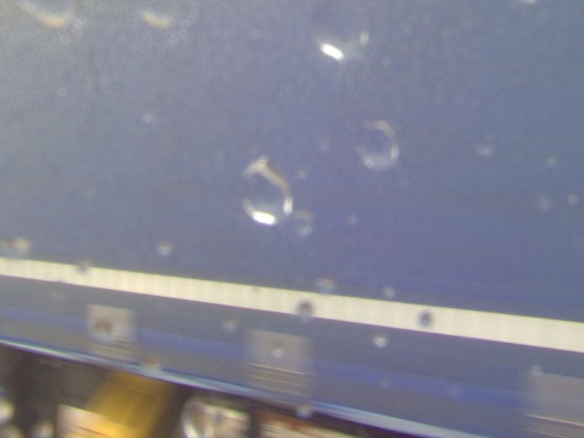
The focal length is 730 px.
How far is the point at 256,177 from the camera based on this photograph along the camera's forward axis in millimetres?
1665

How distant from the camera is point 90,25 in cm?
192

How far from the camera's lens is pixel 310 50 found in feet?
4.60

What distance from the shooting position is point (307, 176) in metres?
1.44

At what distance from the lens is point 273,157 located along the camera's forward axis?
1.64 m

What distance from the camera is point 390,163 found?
1.28m

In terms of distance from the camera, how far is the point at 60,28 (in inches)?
78.2

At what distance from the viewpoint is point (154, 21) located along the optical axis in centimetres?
160

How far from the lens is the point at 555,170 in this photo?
124cm
